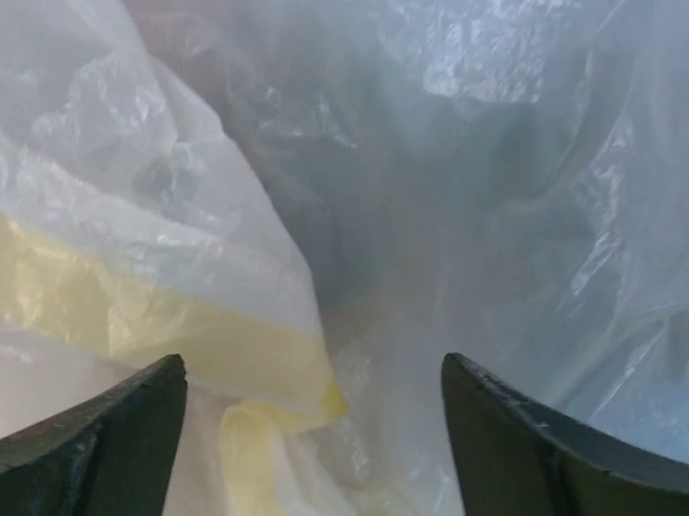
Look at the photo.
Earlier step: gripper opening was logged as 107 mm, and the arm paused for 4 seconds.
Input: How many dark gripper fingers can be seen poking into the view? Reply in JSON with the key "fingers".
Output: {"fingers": 2}
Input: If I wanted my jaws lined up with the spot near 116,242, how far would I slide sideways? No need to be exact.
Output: The side-to-side move that centers the gripper on the spot near 116,242 is 2 inches to the left.
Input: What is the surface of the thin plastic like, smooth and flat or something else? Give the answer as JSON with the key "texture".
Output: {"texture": "wrinkled and shiny"}
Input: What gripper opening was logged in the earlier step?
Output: 107 mm
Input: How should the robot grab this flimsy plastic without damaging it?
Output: Pinch a loose fold gently
